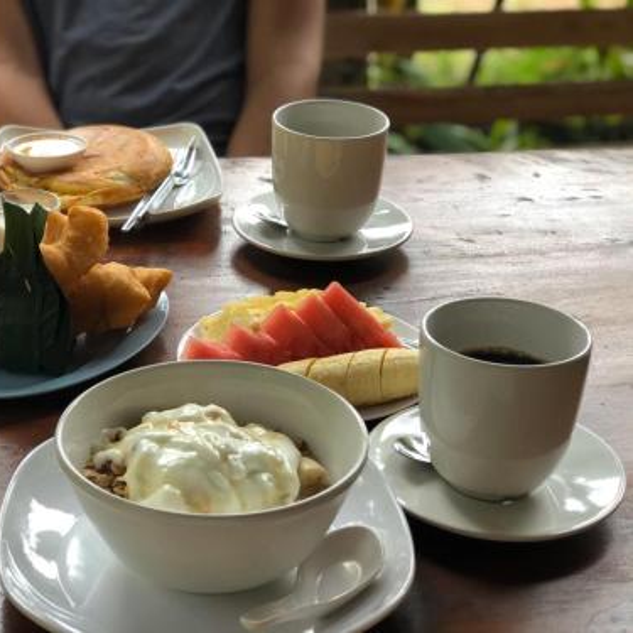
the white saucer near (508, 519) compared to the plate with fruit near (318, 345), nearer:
The white saucer
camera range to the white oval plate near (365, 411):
42 inches
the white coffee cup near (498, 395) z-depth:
37 inches
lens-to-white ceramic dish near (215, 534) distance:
33 inches
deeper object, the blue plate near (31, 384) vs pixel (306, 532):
The blue plate near (31, 384)
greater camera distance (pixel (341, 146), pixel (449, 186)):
Pixel (449, 186)
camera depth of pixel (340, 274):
50 inches
